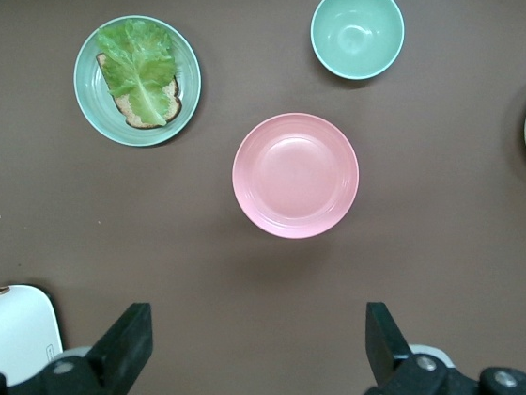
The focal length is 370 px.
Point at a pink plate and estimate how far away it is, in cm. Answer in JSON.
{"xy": [295, 173], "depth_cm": 58.6}
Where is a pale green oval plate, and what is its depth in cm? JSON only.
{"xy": [95, 101], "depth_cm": 57.9}
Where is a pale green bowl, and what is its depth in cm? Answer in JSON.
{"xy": [358, 27], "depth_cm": 55.9}
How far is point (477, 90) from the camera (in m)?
0.57
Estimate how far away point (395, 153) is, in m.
0.59
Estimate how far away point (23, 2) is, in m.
0.58
